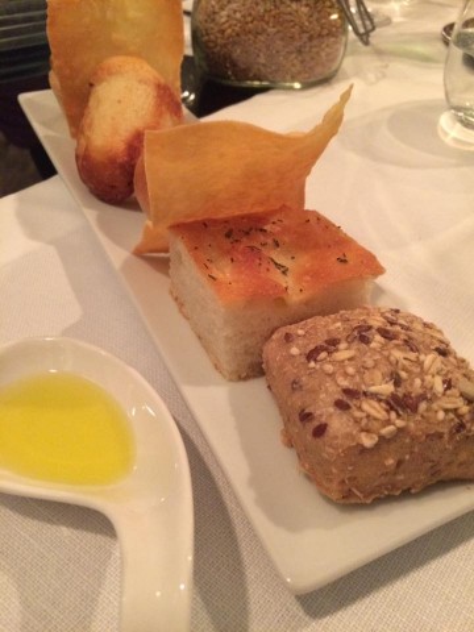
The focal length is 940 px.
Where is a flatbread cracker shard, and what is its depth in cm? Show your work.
Pixel: (224, 171)
Edge pixels: (137, 198), (335, 134)
Apparent span = sqrt((335 - 137)**2 + (198 - 134)**2) = 208 px
Real span ~ 8.5 cm
Distance = focal length * real span / apparent span = 940 * 8.5 / 208 = 38.4 cm
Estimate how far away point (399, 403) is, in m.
0.323
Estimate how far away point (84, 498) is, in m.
0.328
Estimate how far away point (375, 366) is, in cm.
33.2
